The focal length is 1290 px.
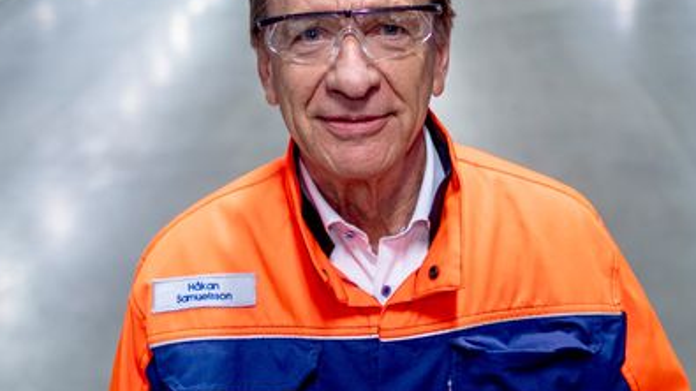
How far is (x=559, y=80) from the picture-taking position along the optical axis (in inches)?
380

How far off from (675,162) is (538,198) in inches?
232

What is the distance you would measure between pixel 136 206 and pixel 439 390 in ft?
17.8

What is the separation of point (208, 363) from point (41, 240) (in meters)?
5.05

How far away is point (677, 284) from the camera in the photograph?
20.1ft

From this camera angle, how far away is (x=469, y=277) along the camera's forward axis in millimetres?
2021

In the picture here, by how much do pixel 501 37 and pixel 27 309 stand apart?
5998 mm

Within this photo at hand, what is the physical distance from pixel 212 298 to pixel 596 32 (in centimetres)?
953

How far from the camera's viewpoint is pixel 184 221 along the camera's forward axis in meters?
2.15

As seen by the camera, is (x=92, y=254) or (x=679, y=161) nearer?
(x=92, y=254)

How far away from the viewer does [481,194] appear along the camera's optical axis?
6.96 feet

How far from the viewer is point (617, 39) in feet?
35.6

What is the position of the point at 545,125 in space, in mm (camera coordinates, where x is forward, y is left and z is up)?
(8567, -1317, 464)

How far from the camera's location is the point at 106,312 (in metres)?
5.96

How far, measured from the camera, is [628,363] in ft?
6.86

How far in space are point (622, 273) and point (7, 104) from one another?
7.77 m

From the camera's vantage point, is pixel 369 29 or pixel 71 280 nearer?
pixel 369 29

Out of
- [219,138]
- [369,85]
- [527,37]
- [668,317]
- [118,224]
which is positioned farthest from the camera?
[527,37]

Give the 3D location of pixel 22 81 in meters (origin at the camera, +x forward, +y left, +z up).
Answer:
(9.92, 2.50, 0.87)

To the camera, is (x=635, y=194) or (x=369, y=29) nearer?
(x=369, y=29)

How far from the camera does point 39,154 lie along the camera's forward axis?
8.21m

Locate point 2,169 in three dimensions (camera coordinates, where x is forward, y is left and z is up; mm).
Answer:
(7929, 2120, 156)

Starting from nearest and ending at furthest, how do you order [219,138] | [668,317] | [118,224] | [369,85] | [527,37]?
[369,85] → [668,317] → [118,224] → [219,138] → [527,37]
